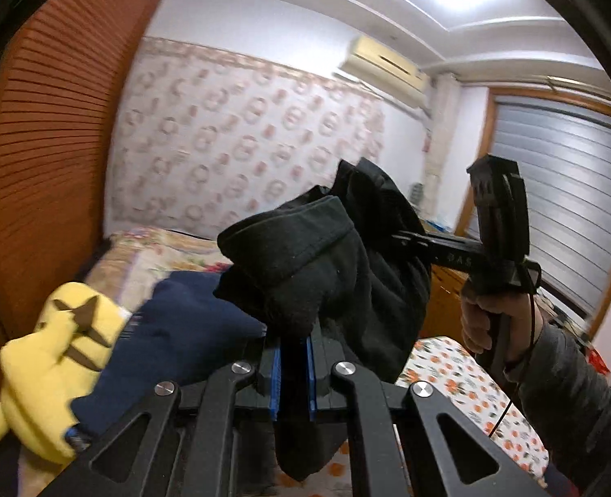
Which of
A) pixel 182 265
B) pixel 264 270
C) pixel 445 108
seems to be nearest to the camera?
pixel 264 270

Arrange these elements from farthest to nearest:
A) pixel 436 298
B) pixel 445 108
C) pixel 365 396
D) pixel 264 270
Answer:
pixel 445 108, pixel 436 298, pixel 264 270, pixel 365 396

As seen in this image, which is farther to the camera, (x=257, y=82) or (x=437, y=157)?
(x=437, y=157)

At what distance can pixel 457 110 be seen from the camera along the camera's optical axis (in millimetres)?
1725

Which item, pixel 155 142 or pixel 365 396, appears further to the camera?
pixel 155 142

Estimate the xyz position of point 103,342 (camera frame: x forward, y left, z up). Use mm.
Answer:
(323, 359, -163)

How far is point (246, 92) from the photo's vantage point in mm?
1550

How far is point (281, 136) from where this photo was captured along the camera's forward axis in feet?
5.798

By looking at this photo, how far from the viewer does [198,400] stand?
62 millimetres

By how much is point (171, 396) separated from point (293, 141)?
6.388ft

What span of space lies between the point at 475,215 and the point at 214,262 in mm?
1870

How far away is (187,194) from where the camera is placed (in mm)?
1716

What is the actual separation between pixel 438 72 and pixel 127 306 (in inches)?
109.42

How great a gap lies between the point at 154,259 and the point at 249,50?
1.599 meters

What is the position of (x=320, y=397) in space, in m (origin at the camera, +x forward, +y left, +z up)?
(0.067, -0.005, -0.044)

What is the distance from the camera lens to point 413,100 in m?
1.809

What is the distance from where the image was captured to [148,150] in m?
1.492

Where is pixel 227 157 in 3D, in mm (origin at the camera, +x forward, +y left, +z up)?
(1709, 561, 668)

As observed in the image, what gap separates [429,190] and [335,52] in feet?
4.520

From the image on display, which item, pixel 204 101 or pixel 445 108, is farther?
pixel 445 108

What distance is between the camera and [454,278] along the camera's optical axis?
53.87 inches

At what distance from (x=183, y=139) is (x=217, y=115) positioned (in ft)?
0.963

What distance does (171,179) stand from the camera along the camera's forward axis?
163.6 cm
